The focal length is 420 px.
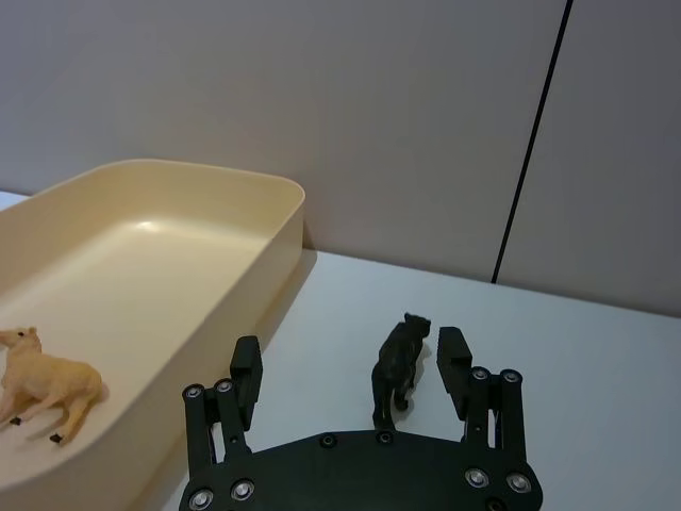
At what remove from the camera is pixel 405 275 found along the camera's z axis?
0.44 meters

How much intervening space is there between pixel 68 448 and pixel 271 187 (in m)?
0.28

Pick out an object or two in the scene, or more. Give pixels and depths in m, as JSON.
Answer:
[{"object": "black animal toy", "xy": [398, 361], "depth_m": 0.274}]

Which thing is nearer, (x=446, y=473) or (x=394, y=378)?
(x=446, y=473)

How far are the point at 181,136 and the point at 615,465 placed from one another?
48.1 centimetres

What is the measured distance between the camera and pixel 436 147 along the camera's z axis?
0.38 m

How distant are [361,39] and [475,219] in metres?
0.19

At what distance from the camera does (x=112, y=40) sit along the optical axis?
414 millimetres

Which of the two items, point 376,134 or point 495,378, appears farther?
point 376,134

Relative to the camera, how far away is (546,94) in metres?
0.33

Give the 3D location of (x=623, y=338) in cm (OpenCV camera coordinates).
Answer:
(25.7, 7.4, 37.5)

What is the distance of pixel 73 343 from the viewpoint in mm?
354

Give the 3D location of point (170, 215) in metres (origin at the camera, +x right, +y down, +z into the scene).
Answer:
(-0.200, -0.048, 0.498)

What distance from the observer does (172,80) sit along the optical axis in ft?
1.38

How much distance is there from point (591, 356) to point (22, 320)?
498 mm

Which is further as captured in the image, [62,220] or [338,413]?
[62,220]

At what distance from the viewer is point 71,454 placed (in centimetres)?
18.1

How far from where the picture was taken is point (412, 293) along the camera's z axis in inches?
16.34
